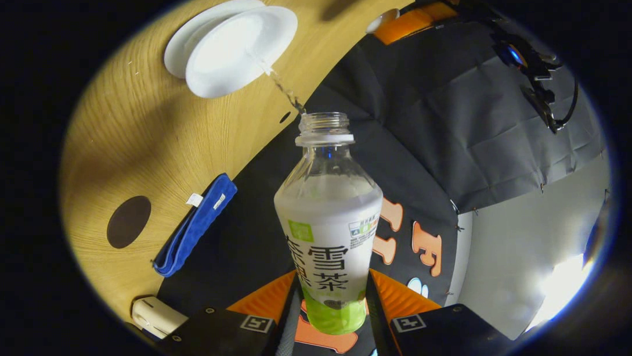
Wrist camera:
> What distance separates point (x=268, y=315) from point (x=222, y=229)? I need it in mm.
441 millimeters
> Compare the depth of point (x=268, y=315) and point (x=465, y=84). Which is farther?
point (x=465, y=84)
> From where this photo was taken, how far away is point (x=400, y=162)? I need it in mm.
715 millimeters
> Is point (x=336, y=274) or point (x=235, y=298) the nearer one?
point (x=336, y=274)
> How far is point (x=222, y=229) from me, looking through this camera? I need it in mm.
438 millimeters
